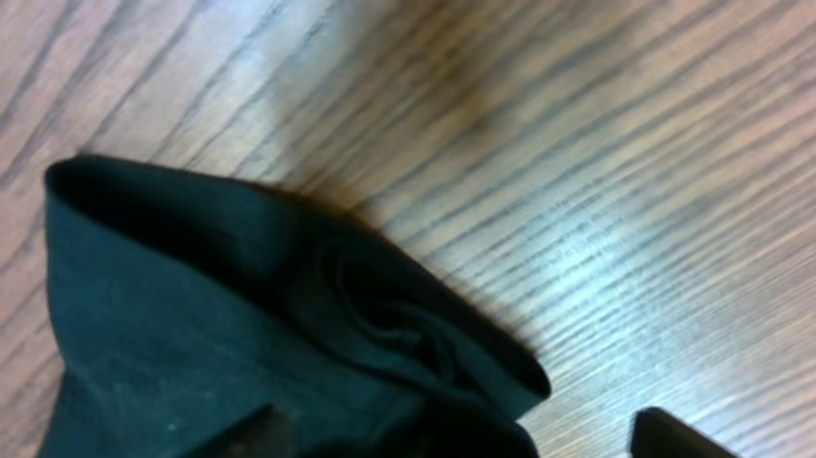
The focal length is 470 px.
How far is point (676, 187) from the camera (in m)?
0.143
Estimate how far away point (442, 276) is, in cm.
15.4
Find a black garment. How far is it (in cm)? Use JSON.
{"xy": [236, 305], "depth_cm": 14.8}
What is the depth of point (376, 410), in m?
0.178
